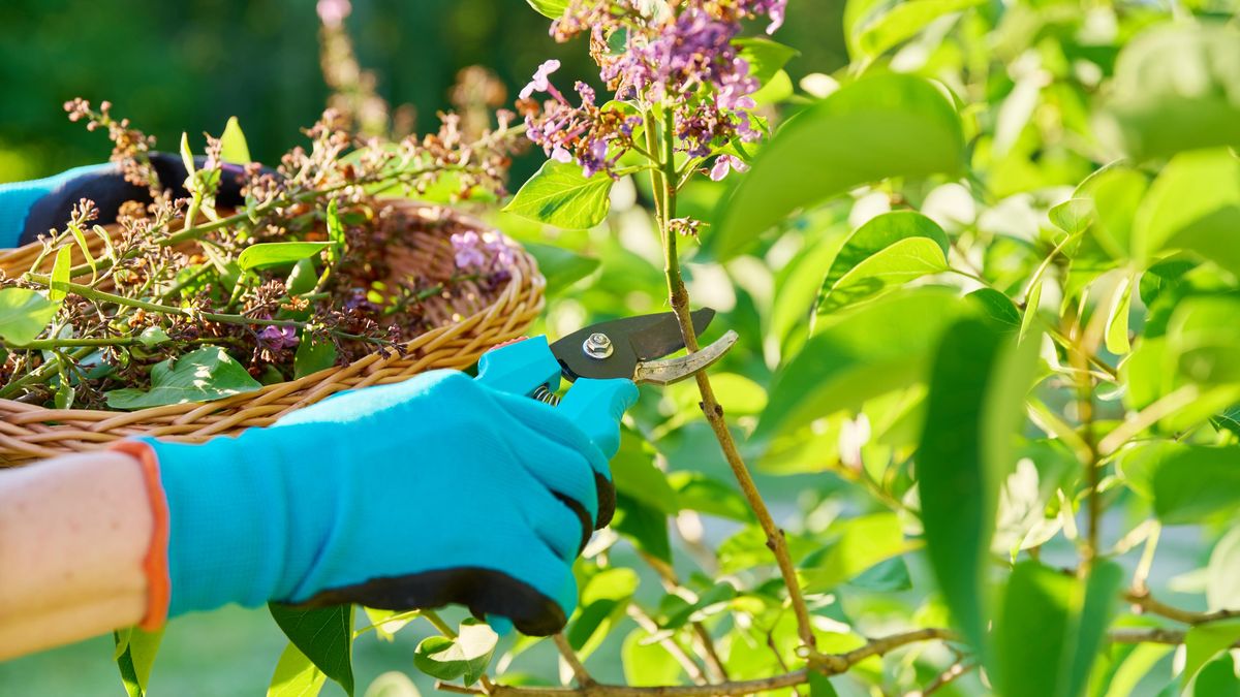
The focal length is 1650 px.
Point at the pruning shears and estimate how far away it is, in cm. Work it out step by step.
Location: (601, 368)
Edges: (483, 382), (736, 340)
Span in the image = sqrt((736 - 483)^2 + (382 - 340)^2) = 256 px
Actual span ≈ 11.8 cm
Depth = focal length * actual span / span in the image = 1650 * 11.8 / 256 = 76.1 cm
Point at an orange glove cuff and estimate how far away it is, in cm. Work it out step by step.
Location: (157, 535)
Edges: (143, 443), (160, 627)
Span in the image = sqrt((160 - 143)^2 + (627 - 443)^2) = 185 px
Actual span ≈ 6.8 cm
Depth = focal length * actual span / span in the image = 1650 * 6.8 / 185 = 60.6 cm
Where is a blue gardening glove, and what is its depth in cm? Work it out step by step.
Location: (390, 505)
Edges: (169, 516), (594, 494)
Span in the image = sqrt((594 - 169)^2 + (516 - 494)^2) = 426 px
Actual span ≈ 16.3 cm
Depth = focal length * actual span / span in the image = 1650 * 16.3 / 426 = 63.1 cm
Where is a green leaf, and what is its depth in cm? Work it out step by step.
Location: (968, 456)
Edges: (966, 637), (984, 320)
Span in the image = sqrt((984 - 966)^2 + (637 - 320)^2) = 318 px
Actual span ≈ 9.6 cm
Depth = focal length * actual span / span in the image = 1650 * 9.6 / 318 = 49.8 cm
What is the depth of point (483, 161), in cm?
90.8
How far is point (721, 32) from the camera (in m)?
0.63
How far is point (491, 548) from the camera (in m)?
0.63
